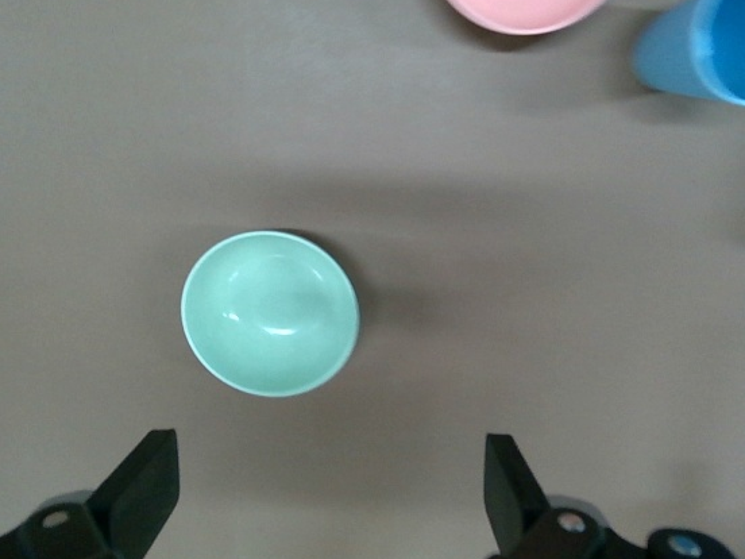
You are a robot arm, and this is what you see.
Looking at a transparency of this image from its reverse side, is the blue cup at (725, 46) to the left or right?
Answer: left
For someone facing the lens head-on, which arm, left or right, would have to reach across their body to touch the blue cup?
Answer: right
